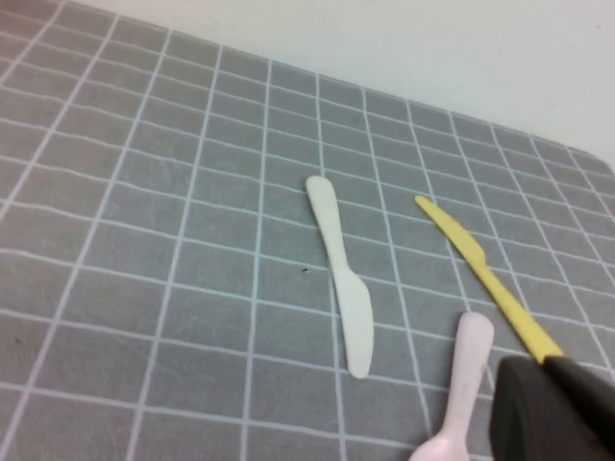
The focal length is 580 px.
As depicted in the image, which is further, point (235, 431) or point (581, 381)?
point (235, 431)

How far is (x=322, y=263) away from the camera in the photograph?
1.274 ft

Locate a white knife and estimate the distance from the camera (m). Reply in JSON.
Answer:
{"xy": [341, 274], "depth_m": 0.382}

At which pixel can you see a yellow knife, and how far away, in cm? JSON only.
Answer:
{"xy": [479, 272], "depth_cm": 43.5}

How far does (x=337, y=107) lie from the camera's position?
1.850ft

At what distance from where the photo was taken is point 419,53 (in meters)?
0.590

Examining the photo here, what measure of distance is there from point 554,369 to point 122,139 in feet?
1.220

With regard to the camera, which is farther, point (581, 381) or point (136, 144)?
point (136, 144)

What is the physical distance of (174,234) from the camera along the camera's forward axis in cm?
36.3

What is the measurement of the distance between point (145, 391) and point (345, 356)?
11.3cm

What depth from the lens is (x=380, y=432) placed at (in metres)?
0.304

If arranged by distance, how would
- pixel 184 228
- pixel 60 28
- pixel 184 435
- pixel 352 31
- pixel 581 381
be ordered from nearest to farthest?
pixel 581 381 < pixel 184 435 < pixel 184 228 < pixel 60 28 < pixel 352 31

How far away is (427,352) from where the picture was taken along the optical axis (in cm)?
35.8

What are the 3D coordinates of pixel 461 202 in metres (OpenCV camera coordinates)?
(0.135, -0.035, 0.506)

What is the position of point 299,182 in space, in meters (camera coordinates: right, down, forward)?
(-0.005, -0.047, 0.450)

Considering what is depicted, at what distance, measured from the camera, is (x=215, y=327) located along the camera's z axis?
0.321m

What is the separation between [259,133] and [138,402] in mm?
269

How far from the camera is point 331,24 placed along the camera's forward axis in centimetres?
56.8

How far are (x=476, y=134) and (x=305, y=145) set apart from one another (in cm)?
21.9

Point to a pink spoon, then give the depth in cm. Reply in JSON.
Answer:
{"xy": [461, 389], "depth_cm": 33.4}
